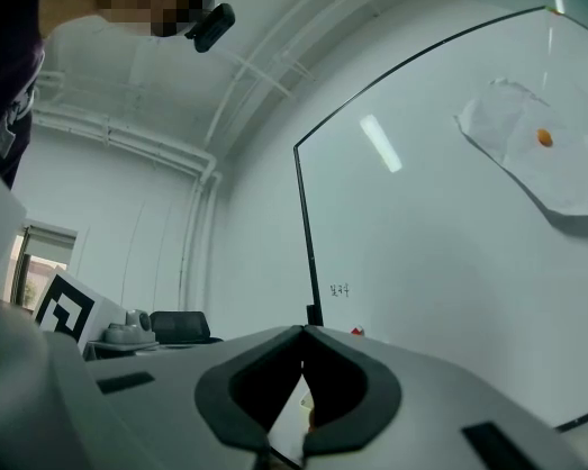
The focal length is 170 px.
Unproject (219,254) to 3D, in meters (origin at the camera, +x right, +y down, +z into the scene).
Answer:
(-0.845, 0.219, 1.847)

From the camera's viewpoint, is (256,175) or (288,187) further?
(256,175)

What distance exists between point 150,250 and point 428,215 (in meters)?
2.015

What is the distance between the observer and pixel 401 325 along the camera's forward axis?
0.779ft

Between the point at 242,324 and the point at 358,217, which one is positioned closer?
the point at 358,217

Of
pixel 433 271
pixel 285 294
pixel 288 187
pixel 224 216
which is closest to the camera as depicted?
pixel 433 271

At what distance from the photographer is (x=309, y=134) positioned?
0.568 metres

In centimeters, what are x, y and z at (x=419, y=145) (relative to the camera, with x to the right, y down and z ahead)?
(25.2, -18.5, 27.5)

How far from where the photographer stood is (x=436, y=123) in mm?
250

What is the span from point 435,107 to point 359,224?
1.048ft

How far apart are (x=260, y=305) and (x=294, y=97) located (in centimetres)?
192.2

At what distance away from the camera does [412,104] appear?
0.970ft

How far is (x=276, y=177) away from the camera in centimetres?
136.2

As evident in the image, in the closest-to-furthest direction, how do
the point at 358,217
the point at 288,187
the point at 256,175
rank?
the point at 358,217 → the point at 288,187 → the point at 256,175

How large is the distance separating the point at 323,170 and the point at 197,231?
5.789ft

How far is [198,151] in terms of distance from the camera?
1698 millimetres

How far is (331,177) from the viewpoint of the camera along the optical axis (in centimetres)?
44.5

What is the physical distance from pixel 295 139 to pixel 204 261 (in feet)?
4.817

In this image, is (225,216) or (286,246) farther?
(225,216)

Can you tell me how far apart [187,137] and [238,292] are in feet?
6.790

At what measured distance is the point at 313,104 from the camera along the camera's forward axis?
1222 mm

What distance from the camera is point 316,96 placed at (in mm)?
1220

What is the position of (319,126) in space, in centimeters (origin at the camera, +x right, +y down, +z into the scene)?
(8.7, -37.9, 53.6)
